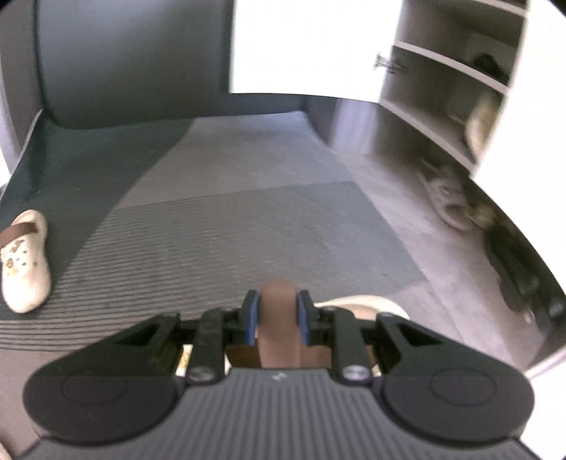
**Pixel (269,103) is how far from the camera (centimeters)?**
Approx. 76.9 centimetres.

**Can you estimate how far pixel (84,188) is from the white shoe cabinet at (442,81) (centimeters)?**
Approx. 105.3 centimetres.

**Depth of the white shoe cabinet at (442,81) from the viewer (centimeters)?**
Approx. 60.1 centimetres.

**How far does pixel (166,134) lie from the point of view of this shot (centimeters)?**
Approx. 69.0 centimetres.

**How far does pixel (482,334) lie from the point of view of this shot (centimeters)?**
Approx. 36.1 centimetres.

**Work out how far pixel (186,286) is from pixel (166,134). [centimeters]**
Approx. 52.8 centimetres.

**Pixel (84,188): more than 26 centimetres from the lens or not? (yes/no)**
Yes.

